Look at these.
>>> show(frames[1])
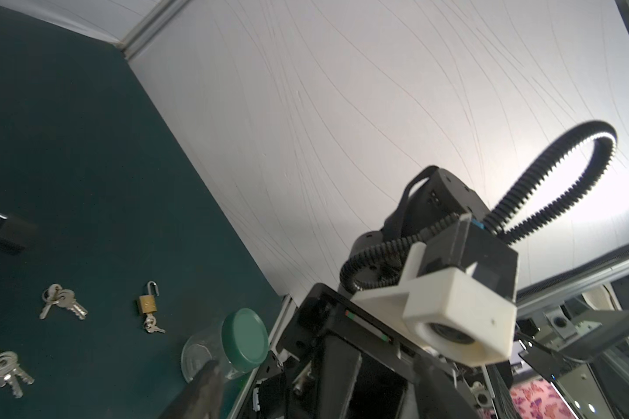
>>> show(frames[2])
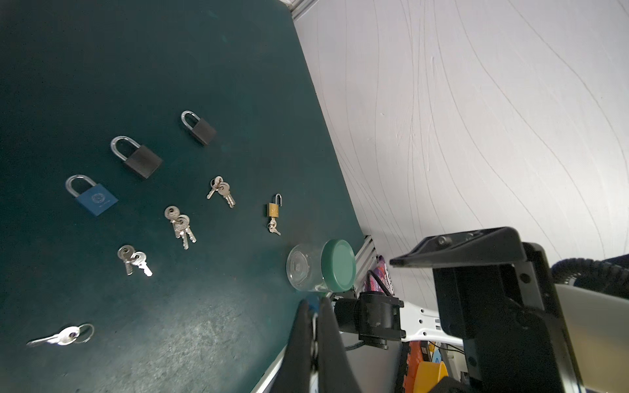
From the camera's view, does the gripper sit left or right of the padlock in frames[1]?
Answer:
right
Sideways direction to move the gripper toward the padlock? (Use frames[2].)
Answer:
left
